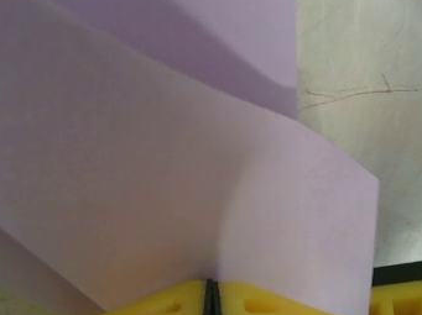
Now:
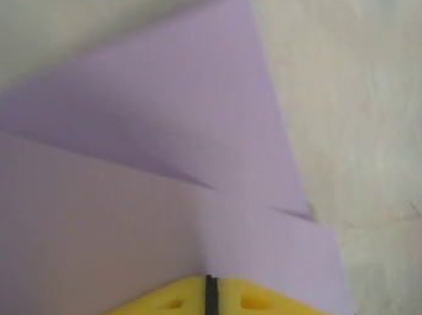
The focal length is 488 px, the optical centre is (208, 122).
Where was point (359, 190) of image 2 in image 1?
[326, 51]
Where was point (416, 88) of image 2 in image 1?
out of view
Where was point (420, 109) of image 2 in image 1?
out of view
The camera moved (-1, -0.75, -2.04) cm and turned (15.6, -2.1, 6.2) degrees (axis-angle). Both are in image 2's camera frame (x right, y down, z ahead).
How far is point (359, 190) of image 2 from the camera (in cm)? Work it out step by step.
Match in image 1: (326, 51)
Lens distortion: small
Corrected for the turn = (326, 51) rotated by (-15.6, 2.1, -6.2) degrees = (343, 171)
Parallax in y = 171 - 190 = -19 px
Pixels from centre = 171 - 122 = 49 px
Depth = (focal length × move down - pixels from centre × move ahead) / parallax = (488 × (-0.75) - 49 × (-2.04)) / (-19) = (-366 - (-99.96)) / (-19) = -266.04 / (-19) = 14.0 cm
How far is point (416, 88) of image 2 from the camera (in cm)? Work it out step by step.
Match in image 1: out of view, so can't triangulate
Depth ≈ 14.7 cm
